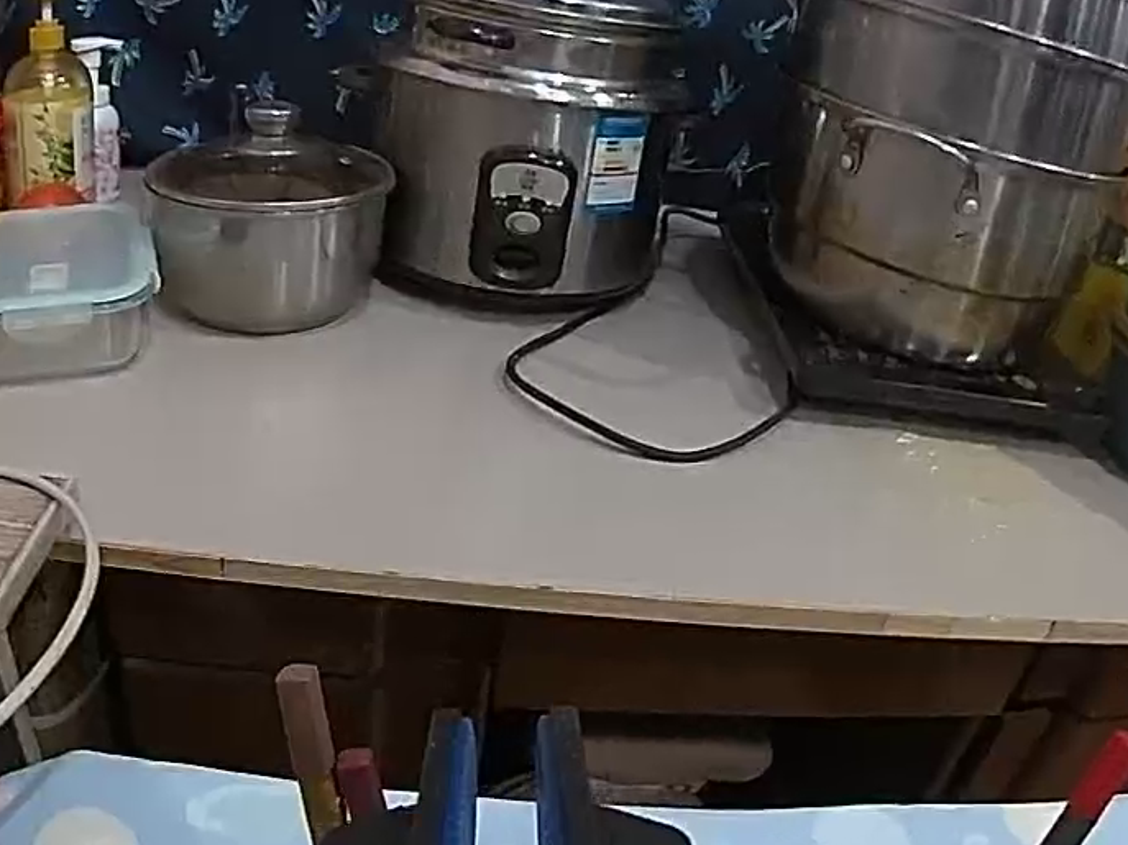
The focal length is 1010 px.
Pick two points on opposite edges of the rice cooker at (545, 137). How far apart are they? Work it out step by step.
Physical span ≈ 22.9 cm
Endpoints: (377, 111), (667, 156)
Span in the image = sqrt((667 - 377)^2 + (156 - 111)^2) = 293 px
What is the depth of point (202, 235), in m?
0.68
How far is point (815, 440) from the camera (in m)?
0.68
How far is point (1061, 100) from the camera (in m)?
0.58
